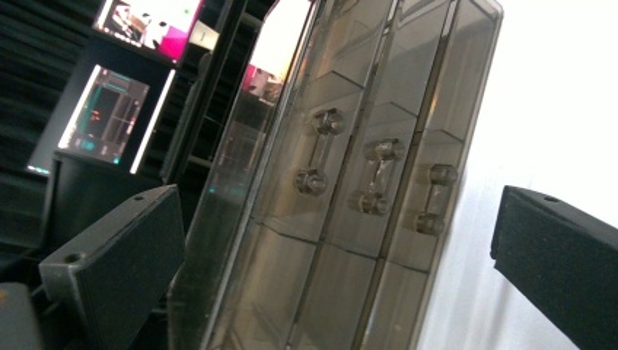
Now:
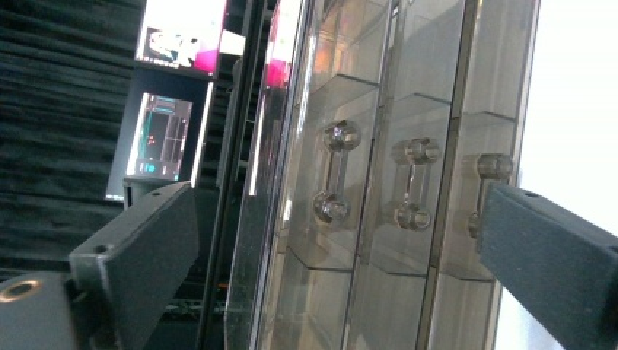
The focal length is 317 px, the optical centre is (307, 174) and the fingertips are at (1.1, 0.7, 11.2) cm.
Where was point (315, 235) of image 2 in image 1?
[290, 207]
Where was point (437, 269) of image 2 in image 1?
[386, 257]
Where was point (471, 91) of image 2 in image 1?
[434, 112]
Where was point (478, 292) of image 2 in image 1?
[415, 280]
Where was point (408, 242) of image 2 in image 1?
[368, 226]
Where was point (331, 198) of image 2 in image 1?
[314, 172]
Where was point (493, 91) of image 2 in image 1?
[449, 115]
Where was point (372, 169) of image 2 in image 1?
[347, 160]
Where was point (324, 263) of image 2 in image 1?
[294, 233]
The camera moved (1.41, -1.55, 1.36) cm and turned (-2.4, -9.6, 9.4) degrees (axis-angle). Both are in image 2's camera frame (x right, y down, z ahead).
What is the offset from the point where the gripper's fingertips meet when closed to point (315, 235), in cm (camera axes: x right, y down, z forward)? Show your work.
Same point in image 1: (290, 207)
Lens distortion: small
With the camera's turn undone = (290, 207) rotated by (2.4, 9.6, -9.4) degrees = (348, 192)
Disparity in y = 192 − 235 = -43 px
Pixels from centre = 192 − 174 = 18 px
Depth = (focal length × move down − pixels from centre × move ahead) / disparity = (317 × (-1.55) − 18 × 1.36) / (-43) = (-491.35 − 24.48) / (-43) = -515.83 / (-43) = 12.0 cm
Right of the camera = (x − centre x) × depth / focal length = (315 − 307) × 12.0 / 317 = 0.3 cm
Down from the camera = (y − centre y) × depth / focal length = (235 − 174) × 12.0 / 317 = 2.3 cm
Offset = (right, down, depth) − fingertips = (0.3, 2.3, 12.0) − (1.1, 0.7, 11.2) = (-0.8, 1.6, 0.8) cm
Between the fingers? no
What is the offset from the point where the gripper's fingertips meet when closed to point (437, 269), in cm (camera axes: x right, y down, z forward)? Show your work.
Same point in image 1: (386, 257)
Lens distortion: small
With the camera's turn undone = (386, 257) rotated by (2.4, 9.6, -9.4) degrees = (457, 228)
Disparity in y = 228 − 269 = -41 px
Pixels from centre = 228 − 174 = 54 px
Depth = (focal length × move down − pixels from centre × move ahead) / disparity = (317 × (-1.55) − 54 × 1.36) / (-41) = (-491.35 − 73.44) / (-41) = -564.79 / (-41) = 13.8 cm
Right of the camera = (x − centre x) × depth / focal length = (437 − 307) × 13.8 / 317 = 5.7 cm
Down from the camera = (y − centre y) × depth / focal length = (269 − 174) × 13.8 / 317 = 4.1 cm
Offset = (right, down, depth) − fingertips = (5.7, 4.1, 13.8) − (1.1, 0.7, 11.2) = (4.6, 3.4, 2.6) cm
Between the fingers? no
